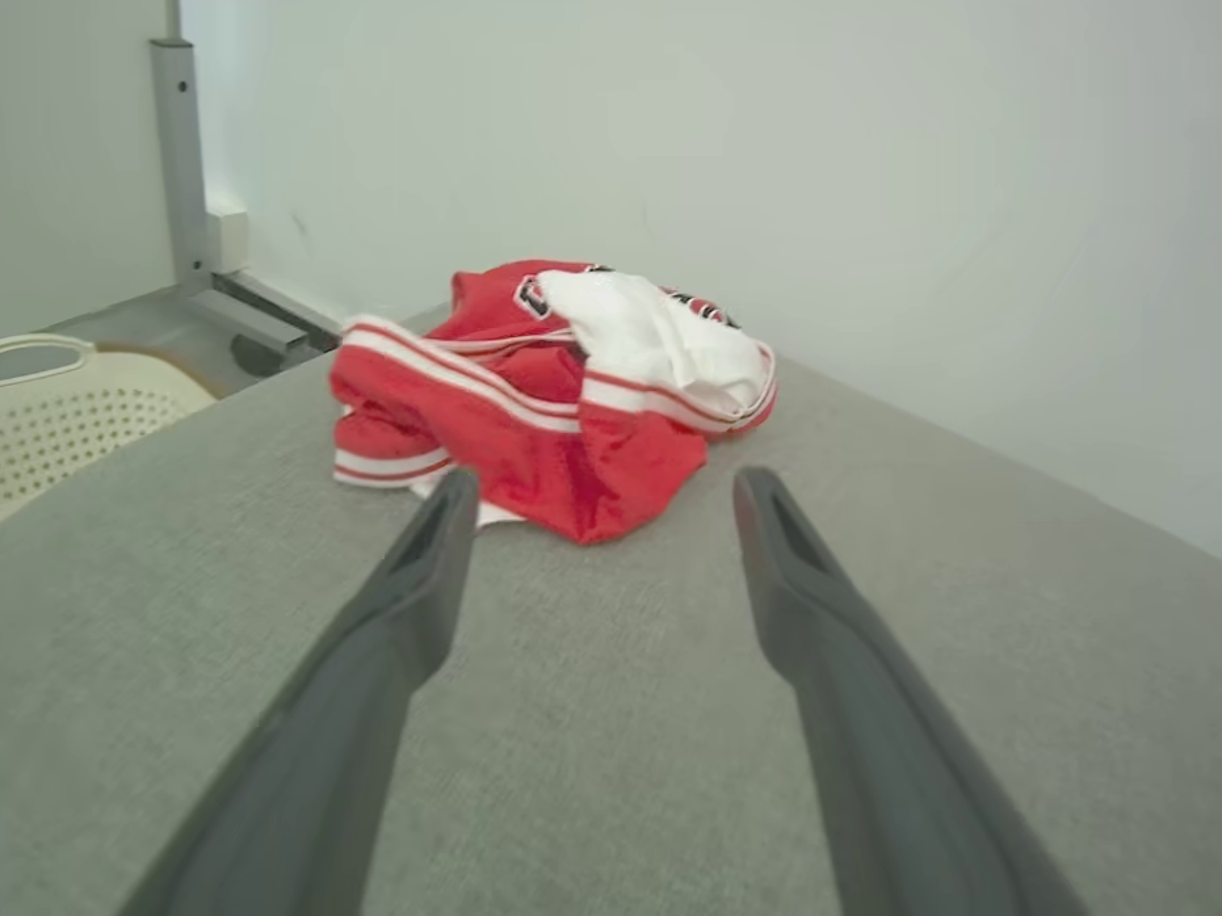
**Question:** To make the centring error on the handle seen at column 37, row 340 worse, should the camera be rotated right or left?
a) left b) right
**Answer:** b

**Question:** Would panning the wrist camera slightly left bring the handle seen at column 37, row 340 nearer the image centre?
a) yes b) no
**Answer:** a

